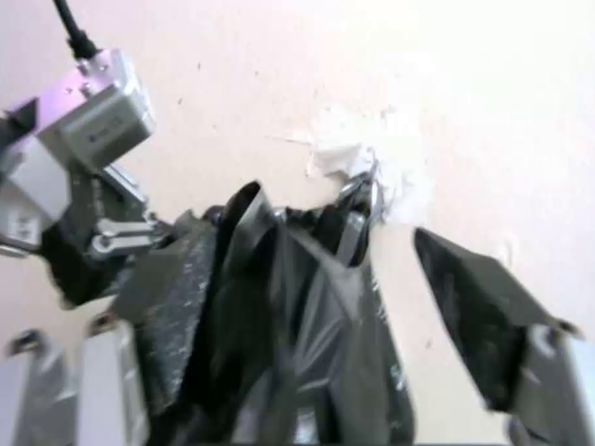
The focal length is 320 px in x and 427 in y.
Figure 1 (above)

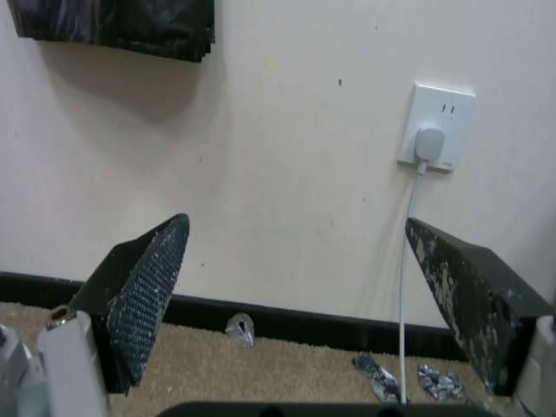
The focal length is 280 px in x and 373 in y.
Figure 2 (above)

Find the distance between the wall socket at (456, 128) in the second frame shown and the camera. 0.496 m
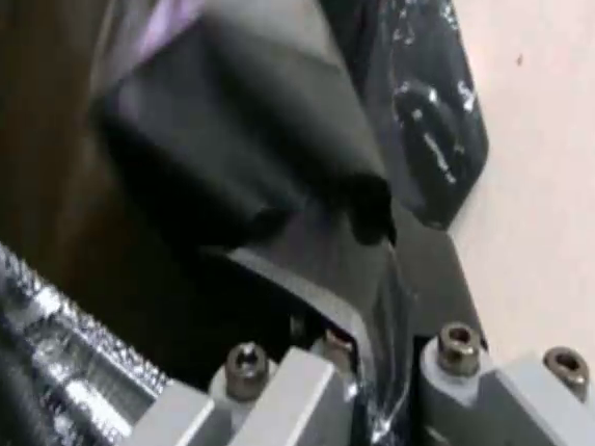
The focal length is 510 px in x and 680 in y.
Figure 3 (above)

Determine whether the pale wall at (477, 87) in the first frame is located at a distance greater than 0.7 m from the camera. No
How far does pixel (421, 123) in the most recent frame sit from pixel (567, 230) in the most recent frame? 0.149 m
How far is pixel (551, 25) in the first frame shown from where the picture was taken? 0.350 m
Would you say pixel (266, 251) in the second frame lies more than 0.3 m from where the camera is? Yes
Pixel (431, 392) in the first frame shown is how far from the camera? 0.360 m
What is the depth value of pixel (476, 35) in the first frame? 0.360 m
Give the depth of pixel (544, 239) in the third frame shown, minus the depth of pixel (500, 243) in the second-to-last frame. -0.139 m
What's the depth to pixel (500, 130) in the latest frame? 0.433 m
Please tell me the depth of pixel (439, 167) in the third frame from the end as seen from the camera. 0.363 m
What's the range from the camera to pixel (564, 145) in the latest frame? 0.415 m
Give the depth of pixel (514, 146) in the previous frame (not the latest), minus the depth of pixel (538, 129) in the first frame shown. 0.156 m
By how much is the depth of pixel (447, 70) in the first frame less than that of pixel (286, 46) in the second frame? 0.090 m
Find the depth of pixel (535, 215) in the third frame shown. 0.438 m
